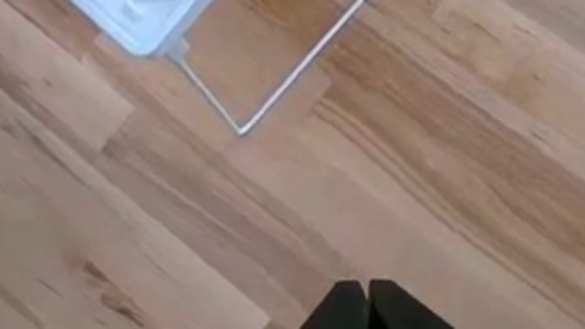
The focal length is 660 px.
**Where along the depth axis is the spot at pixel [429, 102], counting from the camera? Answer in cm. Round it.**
37 cm

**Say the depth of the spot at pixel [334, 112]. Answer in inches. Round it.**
15 in

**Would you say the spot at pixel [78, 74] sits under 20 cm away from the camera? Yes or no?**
no

